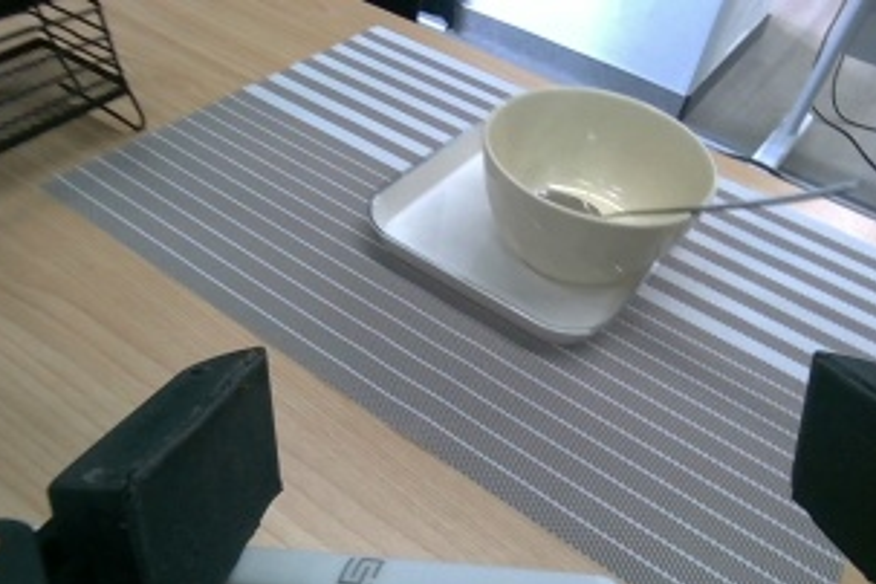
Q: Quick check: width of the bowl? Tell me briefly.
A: About 4.6 inches, judging by the image.
